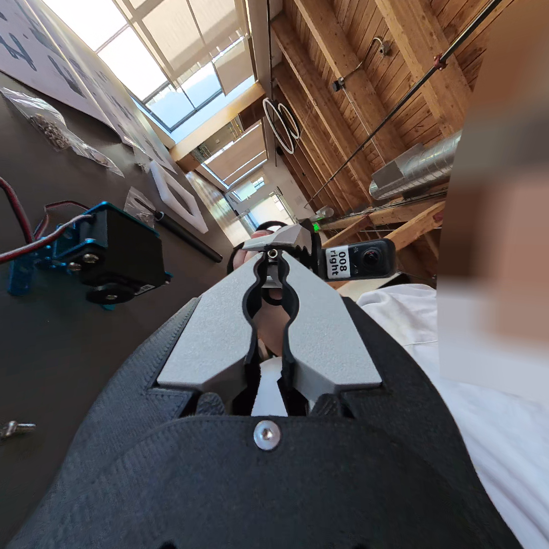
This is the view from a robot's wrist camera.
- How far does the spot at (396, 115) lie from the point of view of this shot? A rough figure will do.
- Roughly 3.20m.
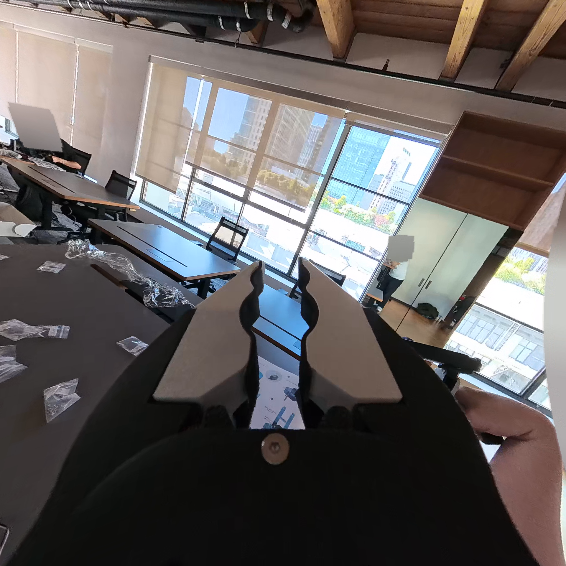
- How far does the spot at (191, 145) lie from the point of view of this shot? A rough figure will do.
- Roughly 4.22m.
